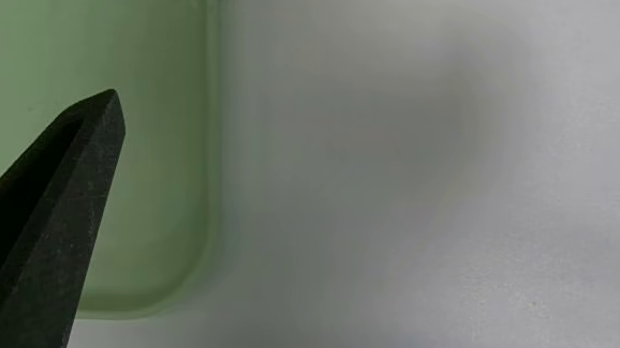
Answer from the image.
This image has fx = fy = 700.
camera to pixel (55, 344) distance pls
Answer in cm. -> Approximately 9.3 cm.
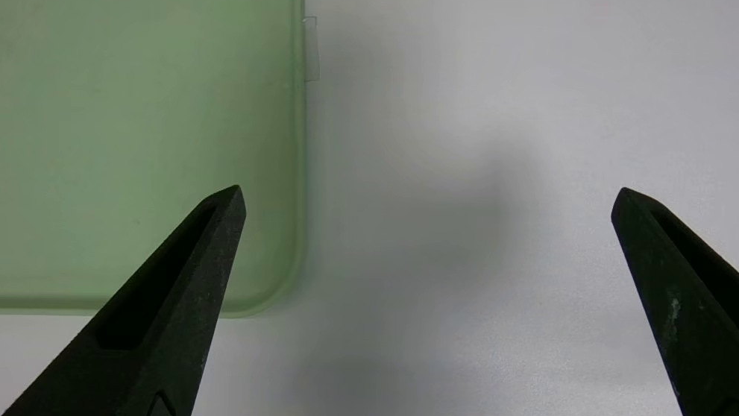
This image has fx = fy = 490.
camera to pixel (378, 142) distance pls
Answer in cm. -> Approximately 22.4 cm.
